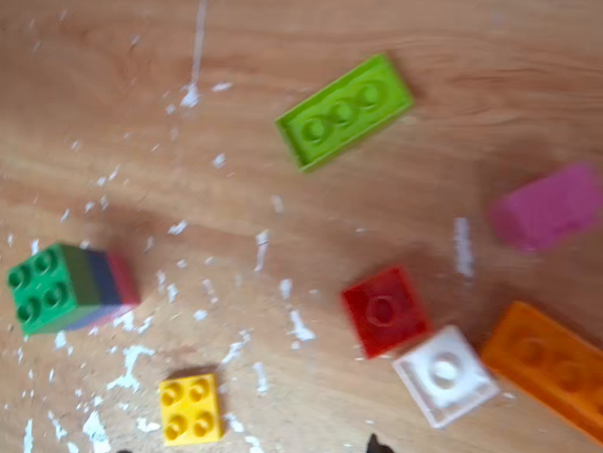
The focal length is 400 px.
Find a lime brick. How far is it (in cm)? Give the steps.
Pixel: (345, 108)
Opposite edges: (290, 147), (400, 77)
Size in pixels = √((400 − 290)² + (147 − 77)²) = 130 px
Physical size ≈ 6.6 cm
Depth = focal length × physical size ÷ size in pixels = 400 × 6.6 ÷ 130 = 20.3 cm
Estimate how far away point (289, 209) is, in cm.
22.3
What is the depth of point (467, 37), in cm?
21.2
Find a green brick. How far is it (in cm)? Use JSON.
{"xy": [44, 288], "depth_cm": 18.8}
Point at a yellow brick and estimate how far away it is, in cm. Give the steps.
Pixel: (191, 410)
Opposite edges: (160, 414), (220, 406)
Size in pixels = √((220 − 160)² + (414 − 406)²) = 61 px
Physical size ≈ 3.4 cm
Depth = focal length × physical size ÷ size in pixels = 400 × 3.4 ÷ 61 = 22.3 cm
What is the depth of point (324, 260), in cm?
21.5
